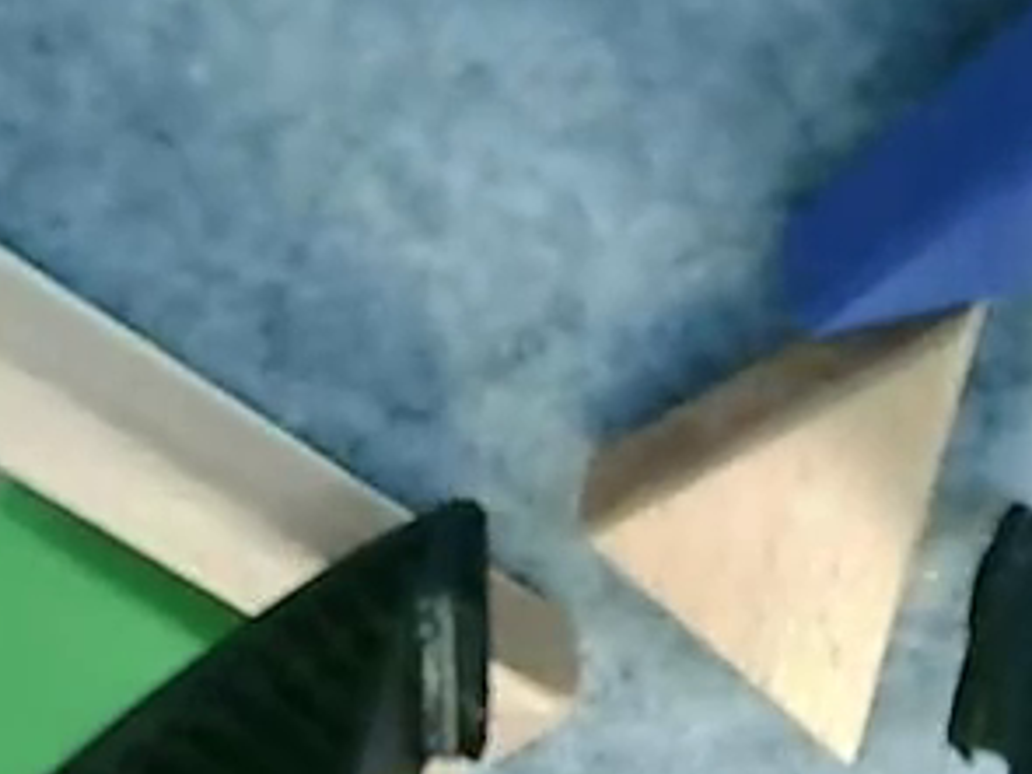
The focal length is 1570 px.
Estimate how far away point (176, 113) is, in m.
0.105
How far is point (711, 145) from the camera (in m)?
0.104
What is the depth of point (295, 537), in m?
0.117
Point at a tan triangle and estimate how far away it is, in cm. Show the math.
Position in the image: (764, 506)
Edge pixels: (609, 445), (918, 535)
Apparent size = √((918 − 609)² + (535 − 445)²) = 322 px
Physical size ≈ 2.4 cm
Distance = focal length × physical size / apparent size = 1570 × 2.4 / 322 = 11.7 cm
